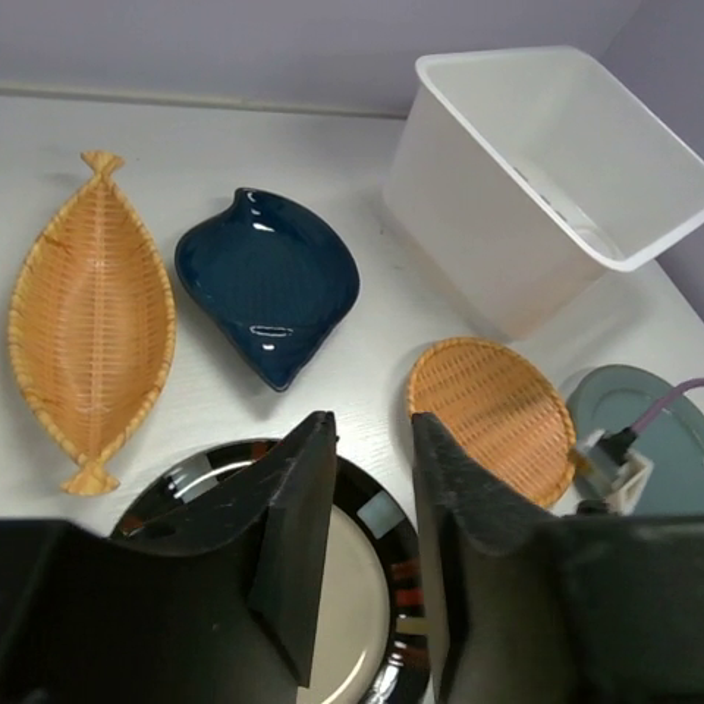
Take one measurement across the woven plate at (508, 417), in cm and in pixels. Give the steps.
Physical size ≈ 16.6 cm
Opposite edges: (424, 354), (568, 458)
Size in the image = √((568 - 424)² + (458 - 354)²) = 178 px
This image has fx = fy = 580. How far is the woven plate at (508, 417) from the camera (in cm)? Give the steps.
Depth = focal length × physical size / size in the image = 580 × 16.6 / 178 = 54.1 cm
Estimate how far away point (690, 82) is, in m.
0.78
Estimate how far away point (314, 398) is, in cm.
47.9
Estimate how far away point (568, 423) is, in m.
0.55
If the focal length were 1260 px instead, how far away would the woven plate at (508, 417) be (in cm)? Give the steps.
Depth = focal length × physical size / size in the image = 1260 × 16.6 / 178 = 117.5 cm
